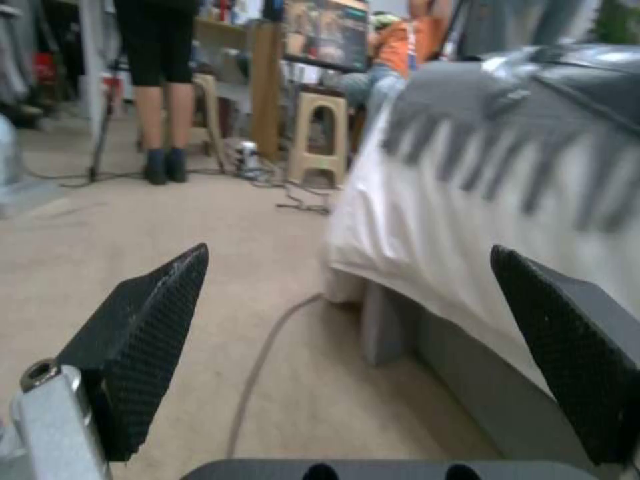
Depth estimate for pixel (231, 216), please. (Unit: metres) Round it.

Approximately 1.41 m.

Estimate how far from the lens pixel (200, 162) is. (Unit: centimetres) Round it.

Approximately 203 cm.

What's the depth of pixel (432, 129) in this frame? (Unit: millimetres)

Approximately 508 mm.

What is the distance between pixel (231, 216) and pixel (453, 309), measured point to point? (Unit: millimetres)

Approximately 1099 mm.

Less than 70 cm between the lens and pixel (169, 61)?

No.

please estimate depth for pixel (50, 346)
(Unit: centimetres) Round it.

Approximately 68 cm.

